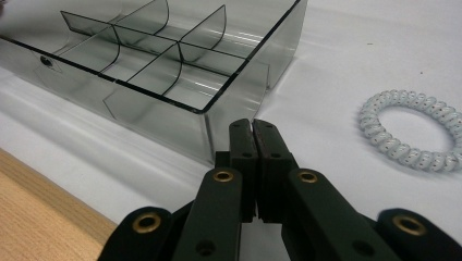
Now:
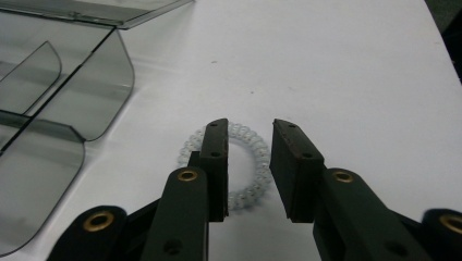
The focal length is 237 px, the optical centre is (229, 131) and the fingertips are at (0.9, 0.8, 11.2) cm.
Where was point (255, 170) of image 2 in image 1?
[452, 140]
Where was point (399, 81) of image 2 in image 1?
out of view
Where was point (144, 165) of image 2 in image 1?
[318, 118]
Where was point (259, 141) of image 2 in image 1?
[454, 112]
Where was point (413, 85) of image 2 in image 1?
out of view
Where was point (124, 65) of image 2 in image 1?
[298, 30]
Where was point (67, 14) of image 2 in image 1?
out of view
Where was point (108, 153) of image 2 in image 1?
[279, 104]
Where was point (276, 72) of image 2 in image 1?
[444, 58]
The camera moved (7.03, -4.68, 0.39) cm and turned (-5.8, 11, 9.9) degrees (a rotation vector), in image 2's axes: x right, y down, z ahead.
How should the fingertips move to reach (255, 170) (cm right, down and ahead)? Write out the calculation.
Match in image 1: (452, 140)
Lens distortion: small
Without the rotation = (452, 140) rotated by (5.8, -11, -9.9) degrees = (377, 87)
Shift in x = 377 - 255 = 122 px
Pixels from centre = 377 - 229 = 148 px
Depth = (focal length · move right - pixels from centre · move ahead) / shift = (237 · 7.03 - 148 · 0.39) / 122 = (1666.11 - 57.72) / 122 = 1608.39 / 122 = 13.2 cm
Right of the camera = (x - centre x) · depth / focal length = (255 - 229) · 13.2 / 237 = 1.4 cm
Down from the camera = (y - centre y) · depth / focal length = (170 - 131) · 13.2 / 237 = 2.2 cm
Offset = (right, down, depth) - fingertips = (1.4, 2.2, 13.2) - (0.9, 0.8, 11.2) = (0.5, 1.4, 2.0) cm
If I closed now, would that point be between the fingertips? no
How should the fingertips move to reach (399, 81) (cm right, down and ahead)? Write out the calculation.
Match in image 1: out of view, so can't triangulate
Depth ≈ 17.4 cm
Right of the camera = (x - centre x) · depth / focal length = (399 - 229) · 17.4 / 237 = 12.5 cm
Down from the camera = (y - centre y) · depth / focal length = (81 - 131) · 17.4 / 237 = -3.7 cm
Offset = (right, down, depth) - fingertips = (12.5, -3.7, 17.4) - (0.9, 0.8, 11.2) = (11.6, -4.5, 6.2) cm
If I closed now, would that point be between the fingertips? no
